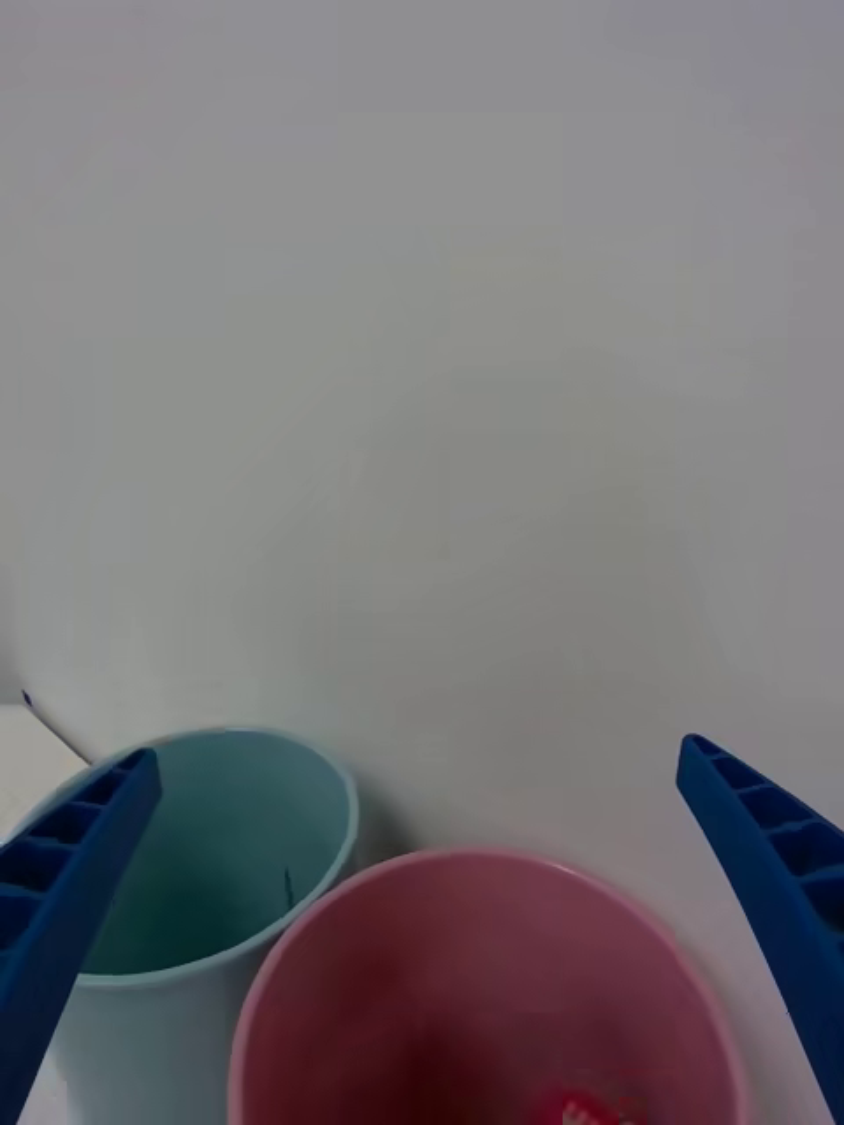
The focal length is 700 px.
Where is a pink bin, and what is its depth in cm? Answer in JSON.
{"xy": [422, 987], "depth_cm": 31.1}
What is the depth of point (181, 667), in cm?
51.0
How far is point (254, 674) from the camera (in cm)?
43.9
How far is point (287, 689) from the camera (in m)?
0.416
